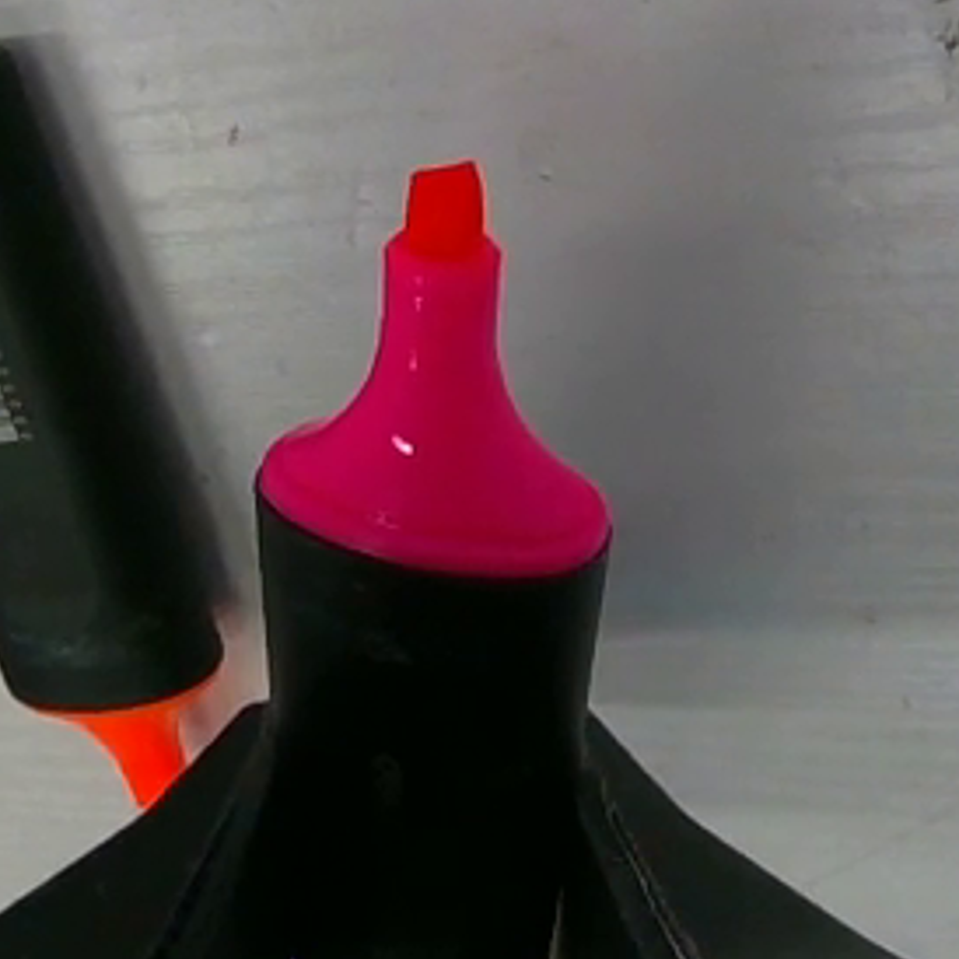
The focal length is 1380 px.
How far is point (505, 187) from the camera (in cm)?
13.2
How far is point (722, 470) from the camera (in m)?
0.145
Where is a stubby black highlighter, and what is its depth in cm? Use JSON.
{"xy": [428, 540], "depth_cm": 9.6}
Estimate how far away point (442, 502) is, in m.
0.096
